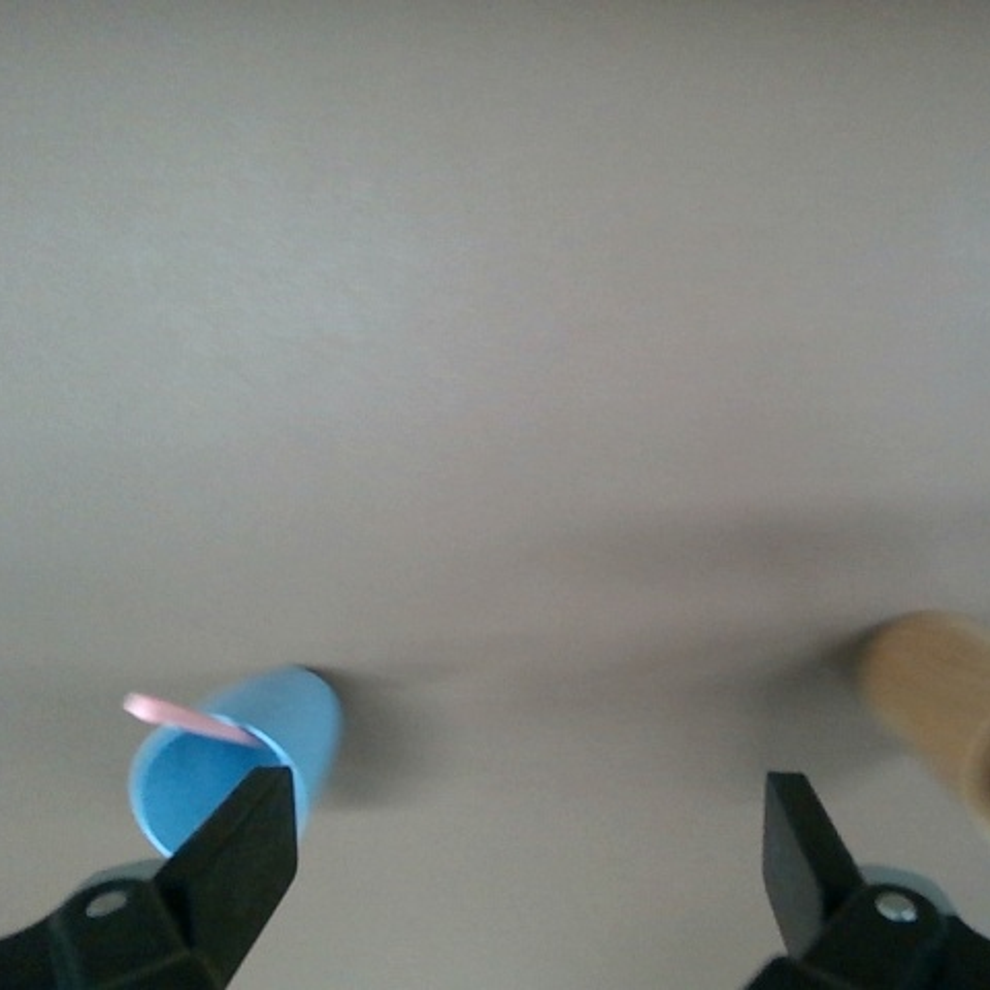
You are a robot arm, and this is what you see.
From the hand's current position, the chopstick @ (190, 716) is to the left.
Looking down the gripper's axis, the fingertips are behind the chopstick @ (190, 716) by 0.187 m.
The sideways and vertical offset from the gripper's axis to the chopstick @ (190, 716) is 0.166 m left and 0.060 m down.
